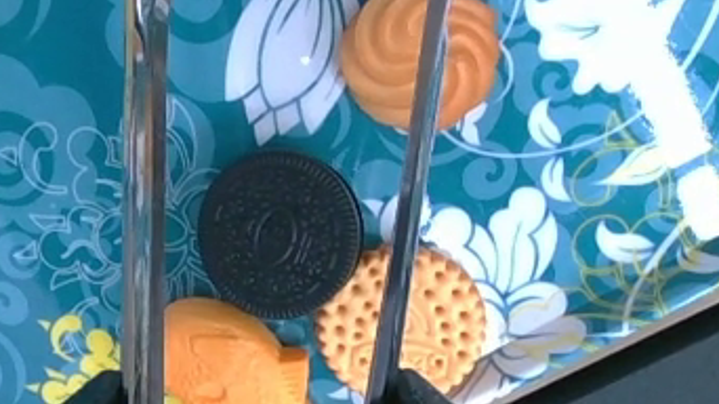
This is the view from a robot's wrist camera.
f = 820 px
[request] If this photo were flipped left-to-right, would the orange flower-shaped cookie at pixel x=383, y=51 appear to the left or right of the orange fish-shaped cookie at pixel x=240, y=377?
[reply] left
[request] To decrease the gap between the orange fish-shaped cookie at pixel x=240, y=377 and the orange flower-shaped cookie at pixel x=383, y=51 by moving only the orange fish-shaped cookie at pixel x=240, y=377, do I sweep it left or right in the image?
[reply] right
